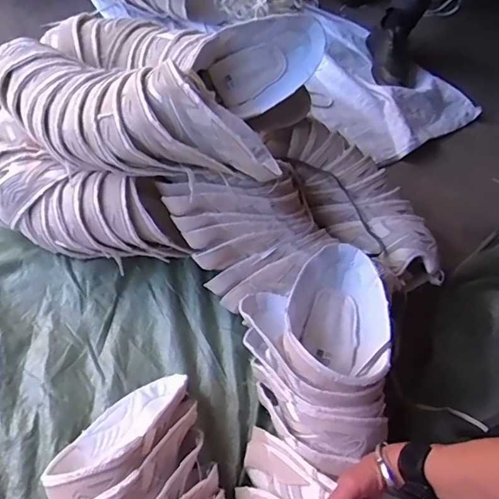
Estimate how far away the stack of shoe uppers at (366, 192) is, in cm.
85.7
